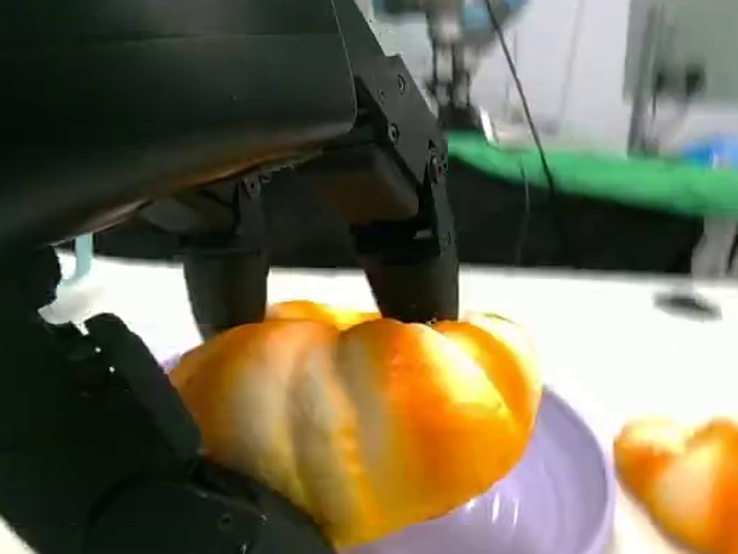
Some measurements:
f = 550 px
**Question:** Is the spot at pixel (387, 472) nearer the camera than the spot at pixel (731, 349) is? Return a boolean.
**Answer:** true

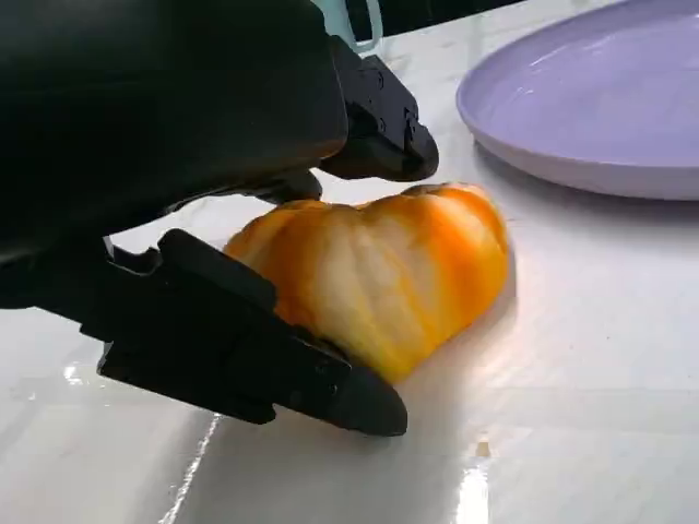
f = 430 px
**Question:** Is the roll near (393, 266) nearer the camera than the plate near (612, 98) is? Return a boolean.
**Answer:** true

